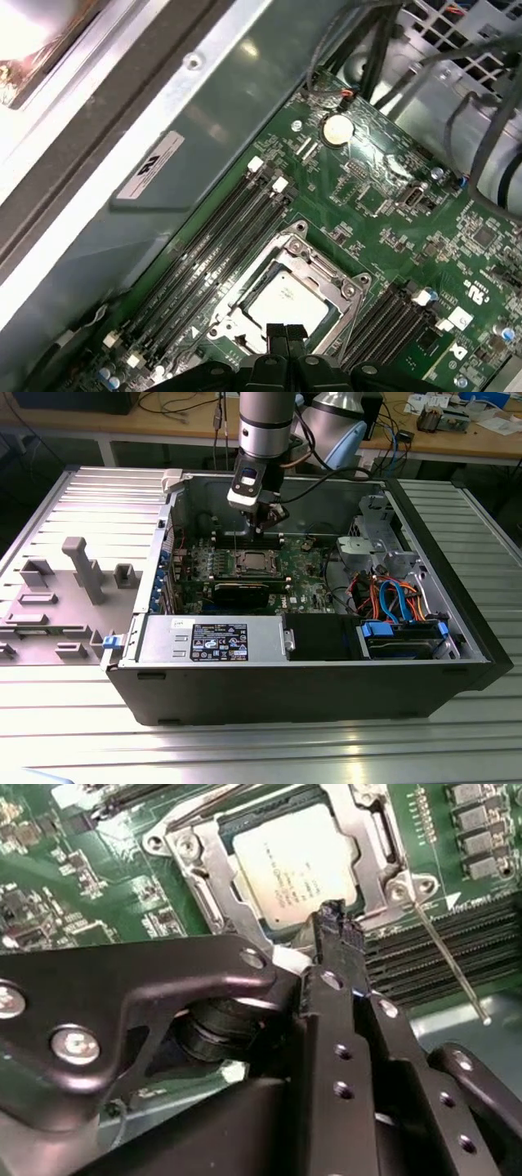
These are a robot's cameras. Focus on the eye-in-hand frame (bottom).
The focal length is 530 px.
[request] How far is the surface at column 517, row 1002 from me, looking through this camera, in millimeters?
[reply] 232 mm
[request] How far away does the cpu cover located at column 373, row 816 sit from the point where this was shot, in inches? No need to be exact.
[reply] 7 in
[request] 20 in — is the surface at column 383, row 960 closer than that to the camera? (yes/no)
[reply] Yes
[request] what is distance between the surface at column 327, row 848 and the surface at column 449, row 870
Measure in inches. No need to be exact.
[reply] 2 in
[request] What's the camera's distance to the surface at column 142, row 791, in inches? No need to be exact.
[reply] 8 in
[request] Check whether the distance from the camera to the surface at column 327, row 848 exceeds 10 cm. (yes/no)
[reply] Yes
